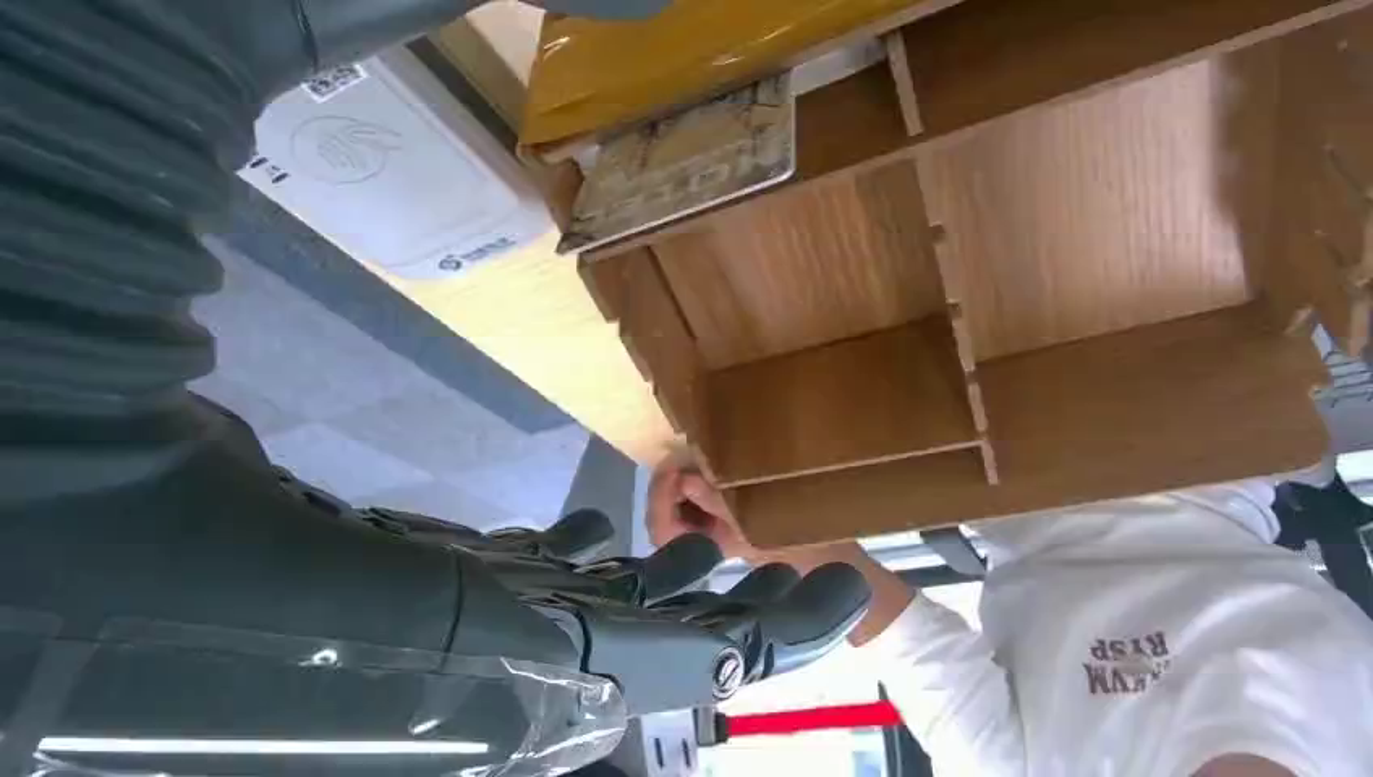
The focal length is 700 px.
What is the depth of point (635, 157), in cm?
17.3
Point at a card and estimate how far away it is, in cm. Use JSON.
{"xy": [690, 157], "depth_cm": 15.8}
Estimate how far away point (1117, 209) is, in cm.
22.8
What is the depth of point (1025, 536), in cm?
92.8
